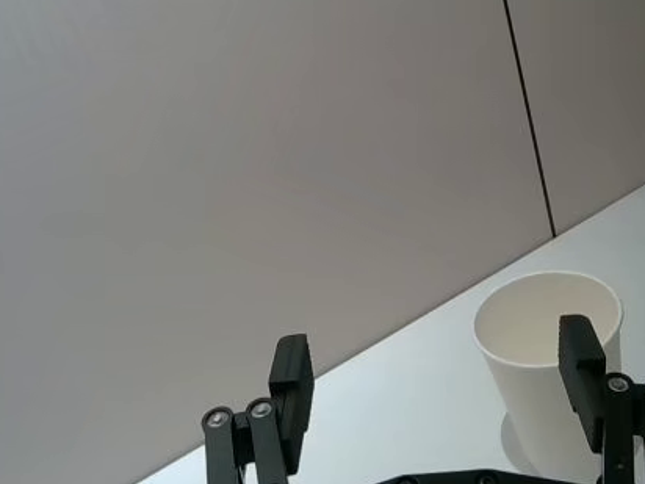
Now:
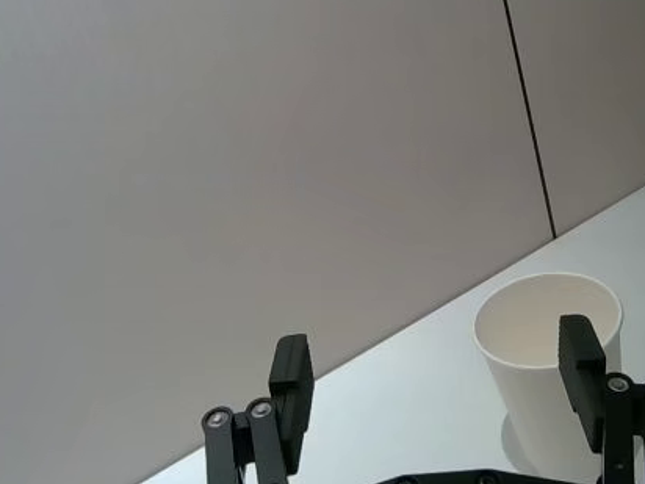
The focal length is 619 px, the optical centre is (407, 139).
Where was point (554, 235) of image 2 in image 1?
[554, 234]
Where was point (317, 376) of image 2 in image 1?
[316, 376]
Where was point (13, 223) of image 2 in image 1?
[11, 221]
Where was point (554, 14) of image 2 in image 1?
[554, 13]
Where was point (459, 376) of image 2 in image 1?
[459, 375]
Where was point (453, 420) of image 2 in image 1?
[452, 419]
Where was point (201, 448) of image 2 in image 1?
[200, 447]
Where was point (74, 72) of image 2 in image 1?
[73, 70]
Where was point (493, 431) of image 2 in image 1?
[493, 430]
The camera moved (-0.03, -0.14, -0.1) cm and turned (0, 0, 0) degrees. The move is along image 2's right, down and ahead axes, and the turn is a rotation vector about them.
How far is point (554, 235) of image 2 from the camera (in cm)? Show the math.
Same point in image 1: (554, 234)
Lens distortion: small
Corrected for the turn = (554, 234) rotated by (0, 0, 0) degrees = (554, 234)
Disparity in y = 234 - 235 = -1 px, too small to triangulate
Depth ≈ 63.7 cm
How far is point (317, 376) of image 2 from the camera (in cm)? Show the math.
Same point in image 1: (316, 376)
Lens distortion: small
Corrected for the turn = (316, 376) rotated by (0, 0, 0) degrees = (316, 376)
Disparity in x = 316 - 317 = -1 px, too small to triangulate
Depth ≈ 52.9 cm
